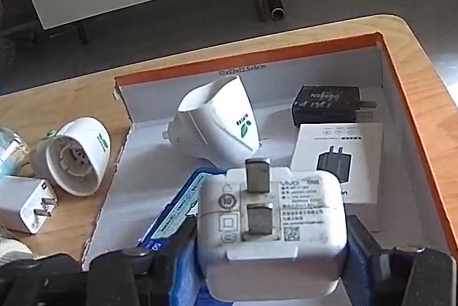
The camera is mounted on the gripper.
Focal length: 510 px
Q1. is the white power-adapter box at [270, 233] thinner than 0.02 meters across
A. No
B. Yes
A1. A

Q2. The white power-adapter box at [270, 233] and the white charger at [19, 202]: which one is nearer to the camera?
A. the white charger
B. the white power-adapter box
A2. B

